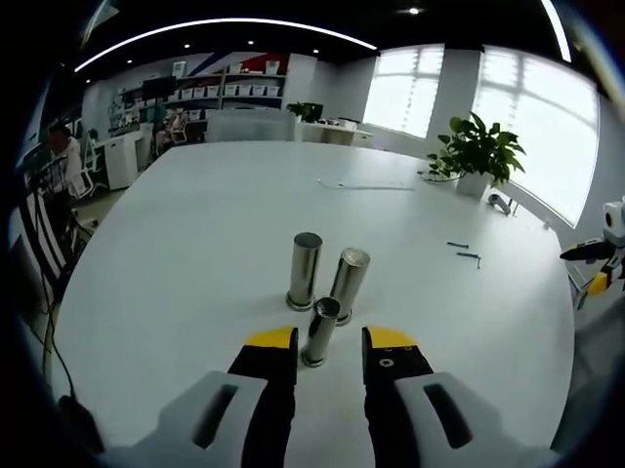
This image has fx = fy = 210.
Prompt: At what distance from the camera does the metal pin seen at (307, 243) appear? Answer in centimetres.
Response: 13.6

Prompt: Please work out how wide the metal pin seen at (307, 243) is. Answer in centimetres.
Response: 1.8

